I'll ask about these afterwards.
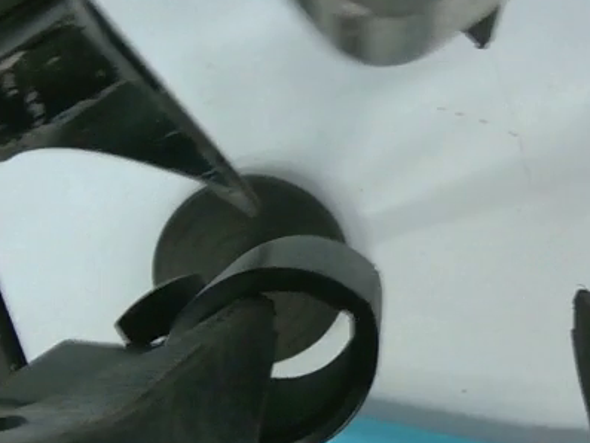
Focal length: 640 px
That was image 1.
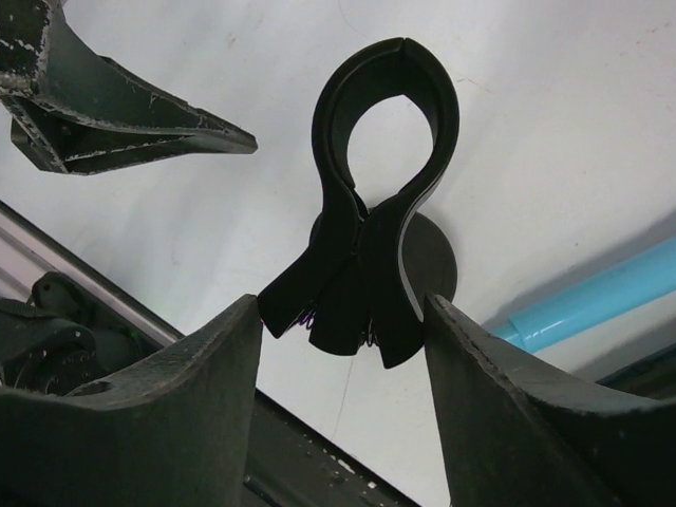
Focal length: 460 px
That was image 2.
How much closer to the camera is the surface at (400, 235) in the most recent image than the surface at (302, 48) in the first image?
23.7 cm

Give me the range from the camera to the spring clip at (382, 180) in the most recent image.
About 37.7 cm

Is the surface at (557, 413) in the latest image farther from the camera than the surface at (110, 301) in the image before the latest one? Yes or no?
No

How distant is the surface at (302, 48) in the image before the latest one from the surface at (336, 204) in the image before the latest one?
About 9.1 cm

